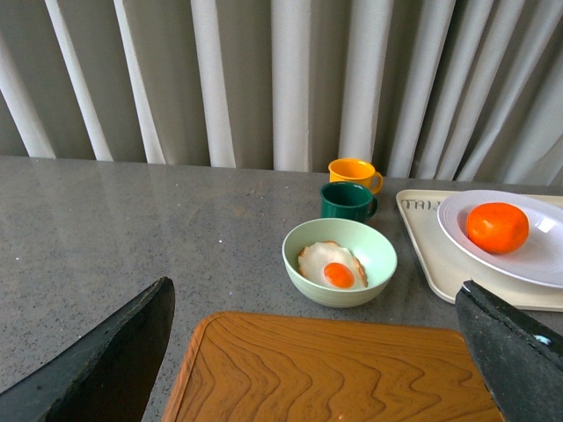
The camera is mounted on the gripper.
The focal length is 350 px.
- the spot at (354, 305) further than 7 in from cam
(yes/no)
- Yes.
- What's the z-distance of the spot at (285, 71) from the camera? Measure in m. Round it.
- Roughly 0.58 m.
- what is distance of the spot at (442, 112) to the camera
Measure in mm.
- Roughly 605 mm.
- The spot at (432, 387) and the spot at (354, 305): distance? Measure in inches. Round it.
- Roughly 4 in.
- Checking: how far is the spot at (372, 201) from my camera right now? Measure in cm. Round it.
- Roughly 48 cm.
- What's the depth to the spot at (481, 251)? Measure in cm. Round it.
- Roughly 47 cm.
